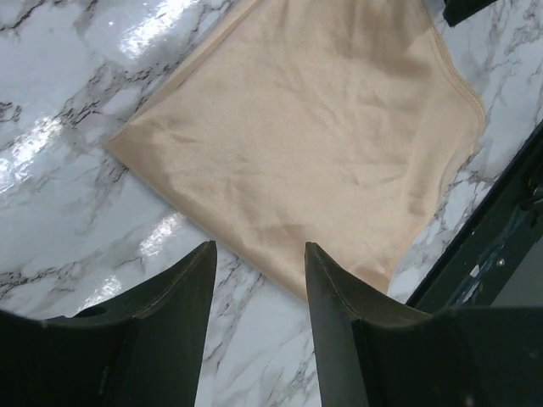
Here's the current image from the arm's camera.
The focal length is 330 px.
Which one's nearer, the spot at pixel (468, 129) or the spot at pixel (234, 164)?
The spot at pixel (234, 164).
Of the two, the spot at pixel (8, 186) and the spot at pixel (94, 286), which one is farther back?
The spot at pixel (94, 286).
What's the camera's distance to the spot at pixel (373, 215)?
29.6 centimeters.
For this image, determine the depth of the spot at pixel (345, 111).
25.7 centimeters.
